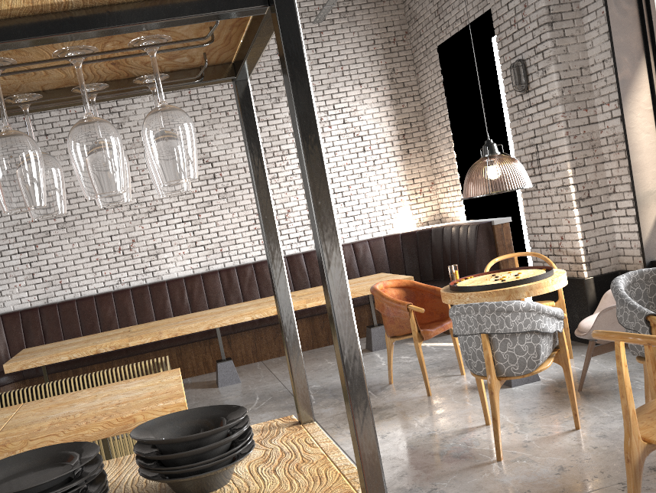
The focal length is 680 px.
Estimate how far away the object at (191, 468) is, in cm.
147.8
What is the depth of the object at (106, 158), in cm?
154.5
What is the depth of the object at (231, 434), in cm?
147.5
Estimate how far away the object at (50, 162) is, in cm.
152.0
